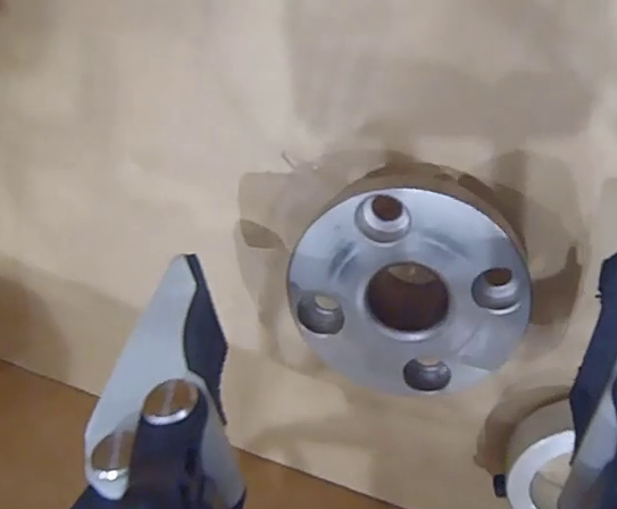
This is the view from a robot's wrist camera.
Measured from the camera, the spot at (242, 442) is 0.192 m away.
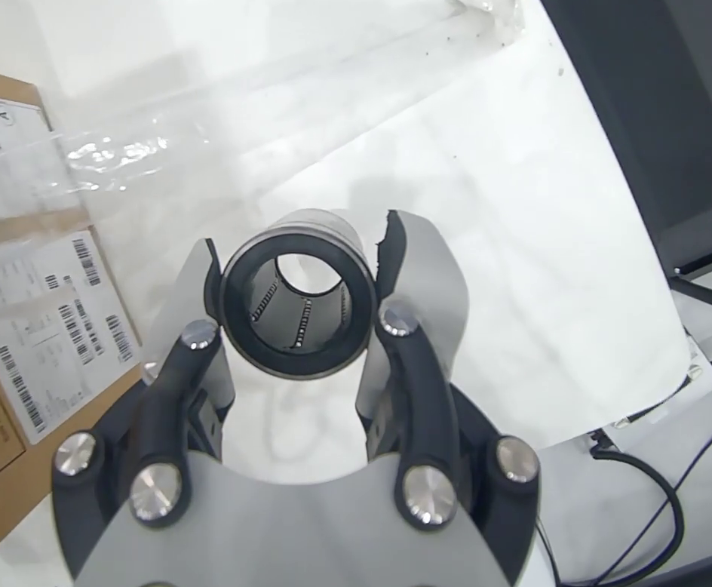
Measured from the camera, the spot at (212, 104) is 0.204 m away.
